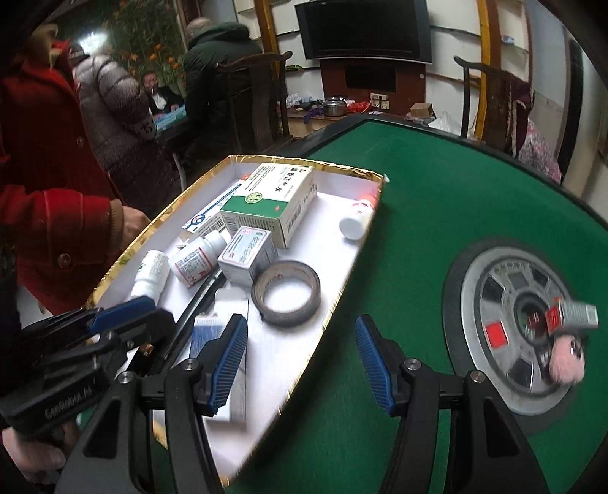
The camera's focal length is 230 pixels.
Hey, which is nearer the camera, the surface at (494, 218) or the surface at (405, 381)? The surface at (405, 381).
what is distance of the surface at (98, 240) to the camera 27.4cm.
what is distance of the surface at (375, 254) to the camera 23.0cm.
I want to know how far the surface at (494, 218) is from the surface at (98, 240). 59.0cm.
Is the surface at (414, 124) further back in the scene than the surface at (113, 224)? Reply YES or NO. YES.
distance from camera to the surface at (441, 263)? 20.7cm.
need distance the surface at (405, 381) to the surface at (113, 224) 42.1cm.
